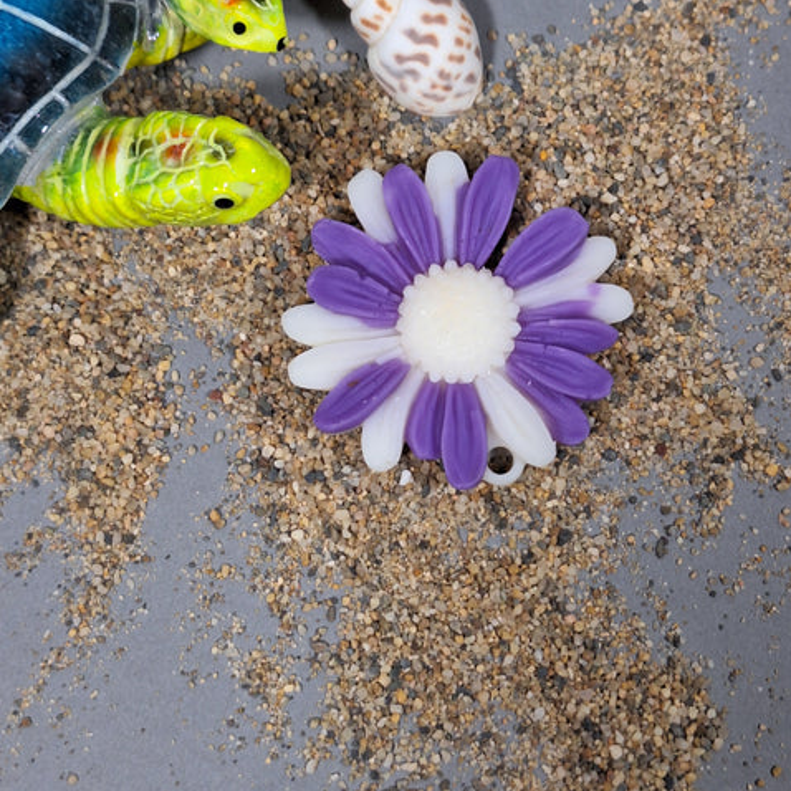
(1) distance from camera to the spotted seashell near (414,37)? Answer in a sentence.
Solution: From the viewpoint of this photo, the spotted seashell near (414,37) is 19.8 cm away.
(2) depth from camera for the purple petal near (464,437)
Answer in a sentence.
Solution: The camera is separated from the purple petal near (464,437) by 19.6 cm.
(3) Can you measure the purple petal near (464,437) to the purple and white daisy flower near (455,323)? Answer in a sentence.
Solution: The direct distance between the purple petal near (464,437) and the purple and white daisy flower near (455,323) works out to 1.4 cm.
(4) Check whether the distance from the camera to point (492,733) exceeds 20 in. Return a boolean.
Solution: False
